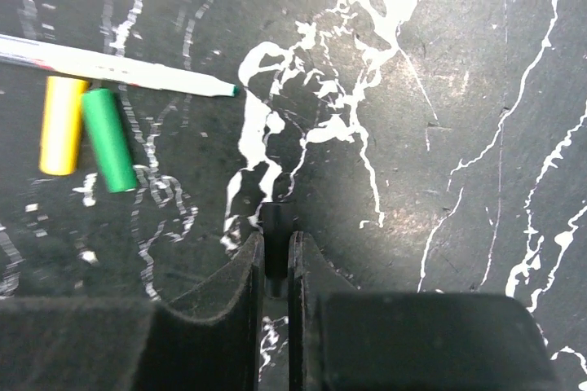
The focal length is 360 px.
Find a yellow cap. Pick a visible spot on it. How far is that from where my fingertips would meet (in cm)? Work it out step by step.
Where the fingertips would meet: at (279, 240), depth ~ 14.9 cm
Yellow cap: at (62, 124), depth ~ 14.3 cm
Ahead = object depth - fingertip depth = 14.3 - 14.9 = -0.6 cm
Right of the fingertips ~ -8.9 cm
Down from the fingertips ~ -4.8 cm
Total distance = sqrt(ahead**2 + right**2 + down**2) = sqrt((-0.6)**2 + (-8.9)**2 + (-4.8)**2) = 10.1 cm
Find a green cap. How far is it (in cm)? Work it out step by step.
Pixel: (110, 139)
Edges: (95, 89), (120, 192)
Size in pixels = sqrt((120 - 95)**2 + (192 - 89)**2) = 106 px
Actual size ~ 4.2 cm
Depth = focal length * actual size / size in pixels = 360 * 4.2 / 106 = 14.3 cm
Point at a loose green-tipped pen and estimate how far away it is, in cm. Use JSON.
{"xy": [100, 65], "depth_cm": 13.8}
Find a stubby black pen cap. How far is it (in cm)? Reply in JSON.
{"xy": [277, 218], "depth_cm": 15.5}
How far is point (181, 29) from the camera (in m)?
0.14
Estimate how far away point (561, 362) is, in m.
0.17
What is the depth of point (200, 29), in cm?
13.8
